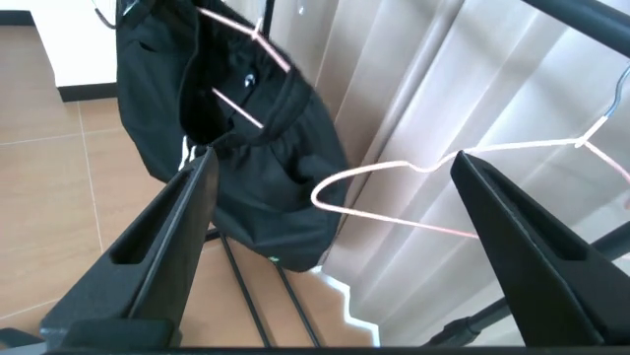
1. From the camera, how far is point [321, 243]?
Close to 21.4 inches.
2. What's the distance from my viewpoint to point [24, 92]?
Looks like 61.0 inches.
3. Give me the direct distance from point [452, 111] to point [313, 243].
Around 17.0 inches, point to point.
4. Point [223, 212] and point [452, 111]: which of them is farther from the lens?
Point [452, 111], by depth.
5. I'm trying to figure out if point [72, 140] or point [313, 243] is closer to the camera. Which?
Point [313, 243] is nearer the lens.
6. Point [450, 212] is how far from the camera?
About 30.7 inches.
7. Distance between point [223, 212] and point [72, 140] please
Roughly 50.9 inches in a straight line.
